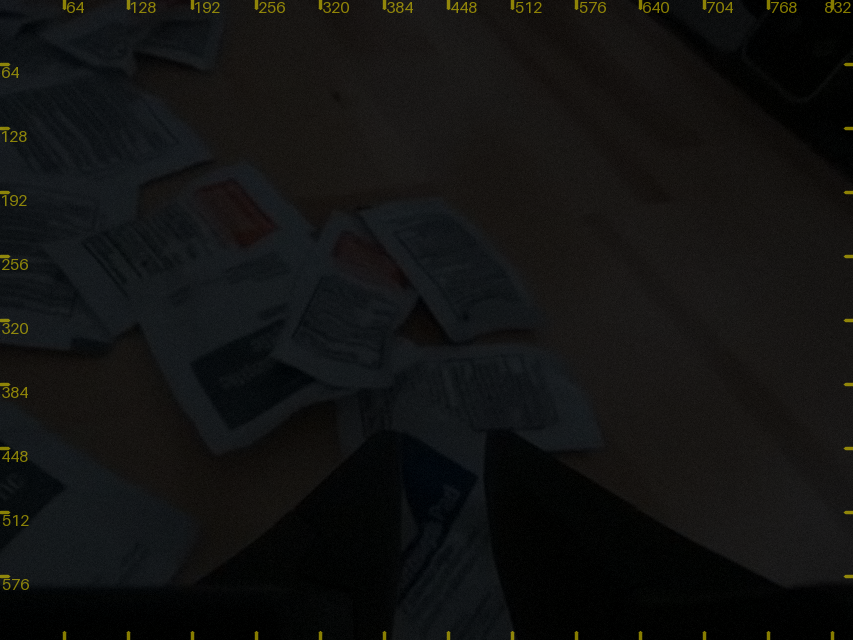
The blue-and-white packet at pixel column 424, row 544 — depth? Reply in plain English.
The distance between the camera and the blue-and-white packet at pixel column 424, row 544 comes out to 5 inches.
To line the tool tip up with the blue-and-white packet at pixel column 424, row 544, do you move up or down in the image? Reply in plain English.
In this camera frame, the fingers aim at the blue-and-white packet at pixel column 424, row 544 once they move down.
